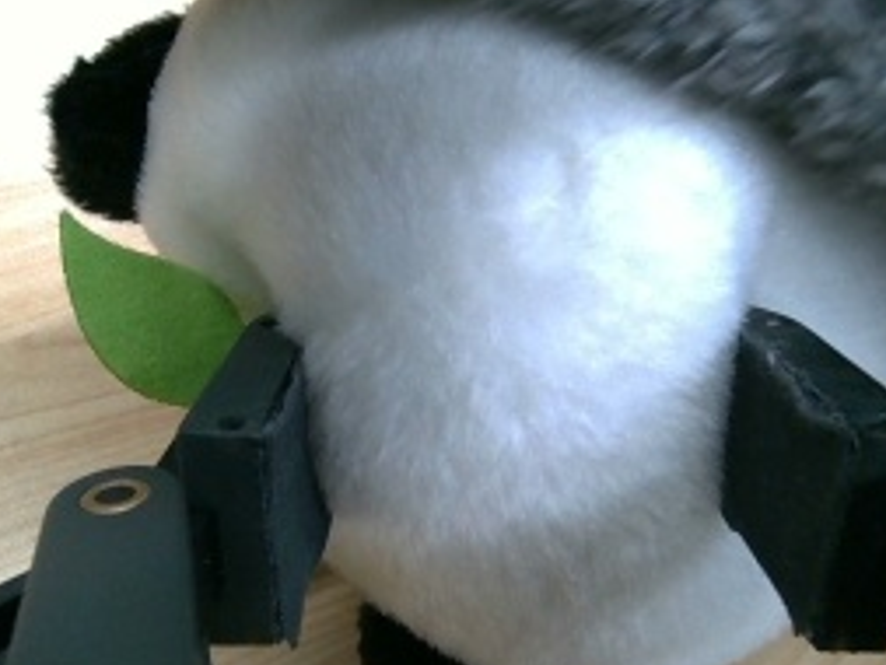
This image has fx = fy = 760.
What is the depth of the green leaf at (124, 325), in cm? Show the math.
Physical span: about 1.9 cm
Endpoints: (105, 365), (159, 259)
Apparent span = sqrt((159 - 105)^2 + (365 - 259)^2) = 119 px
Distance from the camera = focal length * physical span / apparent span = 760 * 1.9 / 119 = 12.1 cm
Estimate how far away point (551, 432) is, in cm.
9.3
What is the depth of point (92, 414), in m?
0.150
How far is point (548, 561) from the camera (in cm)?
9.9
